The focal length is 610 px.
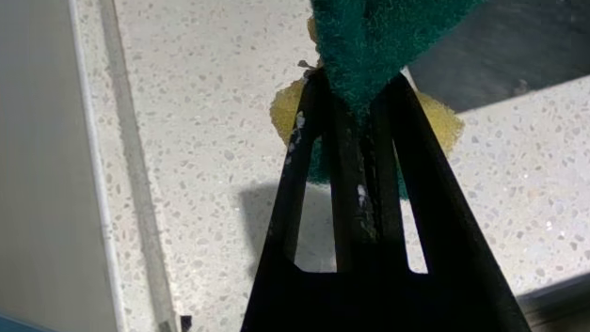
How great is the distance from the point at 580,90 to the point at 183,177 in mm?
219

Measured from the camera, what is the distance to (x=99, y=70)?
0.990ft

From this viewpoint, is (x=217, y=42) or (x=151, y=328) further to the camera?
(x=217, y=42)

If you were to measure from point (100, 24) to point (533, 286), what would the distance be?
9.91 inches

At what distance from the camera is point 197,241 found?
0.310m

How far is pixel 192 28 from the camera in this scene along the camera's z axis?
35.3 cm

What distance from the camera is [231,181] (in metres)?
0.322

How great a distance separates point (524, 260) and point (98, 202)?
0.661ft

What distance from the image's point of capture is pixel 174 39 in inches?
13.81

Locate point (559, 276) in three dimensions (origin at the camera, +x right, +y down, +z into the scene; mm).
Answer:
(126, 52, 298)

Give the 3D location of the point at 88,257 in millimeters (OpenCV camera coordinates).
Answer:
(-80, 35, 240)

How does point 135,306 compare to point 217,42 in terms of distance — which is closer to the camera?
point 135,306

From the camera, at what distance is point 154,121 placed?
33.5cm

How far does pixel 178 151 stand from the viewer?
32.8cm

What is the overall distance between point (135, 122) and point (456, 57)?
1.189 ft

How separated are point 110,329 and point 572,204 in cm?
22.5

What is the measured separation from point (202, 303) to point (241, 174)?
67mm

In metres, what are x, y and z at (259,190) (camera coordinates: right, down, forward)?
(-0.019, 0.012, 0.320)

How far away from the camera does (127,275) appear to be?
0.263 metres

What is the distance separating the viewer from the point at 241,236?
0.311 m
